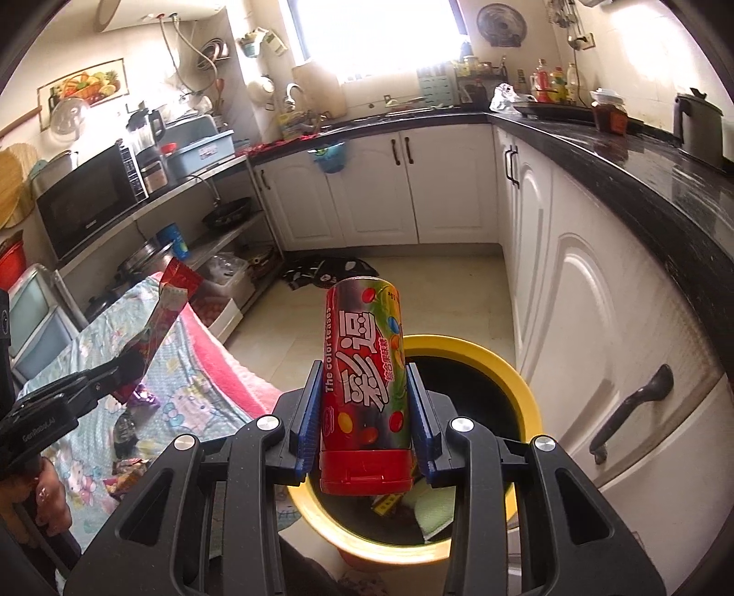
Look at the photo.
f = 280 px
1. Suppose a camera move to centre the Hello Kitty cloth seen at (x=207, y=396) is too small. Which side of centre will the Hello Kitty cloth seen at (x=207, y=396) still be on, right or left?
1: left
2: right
1
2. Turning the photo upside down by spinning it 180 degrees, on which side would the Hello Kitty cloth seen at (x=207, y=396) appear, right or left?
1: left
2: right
2
